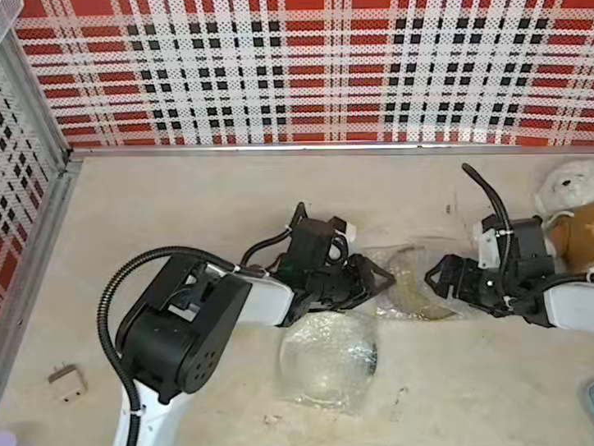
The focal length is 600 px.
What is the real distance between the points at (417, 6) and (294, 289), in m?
0.55
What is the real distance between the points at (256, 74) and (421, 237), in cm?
44.1
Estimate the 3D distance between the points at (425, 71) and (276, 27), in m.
0.30
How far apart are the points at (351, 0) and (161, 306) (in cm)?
65.6
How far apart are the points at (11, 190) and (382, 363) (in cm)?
73.8
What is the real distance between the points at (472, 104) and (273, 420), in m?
0.73
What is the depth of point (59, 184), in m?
1.23
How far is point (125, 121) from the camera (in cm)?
123.7
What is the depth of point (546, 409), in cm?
89.6
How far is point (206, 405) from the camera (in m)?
0.90
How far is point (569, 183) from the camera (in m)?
1.05
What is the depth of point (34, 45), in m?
1.07
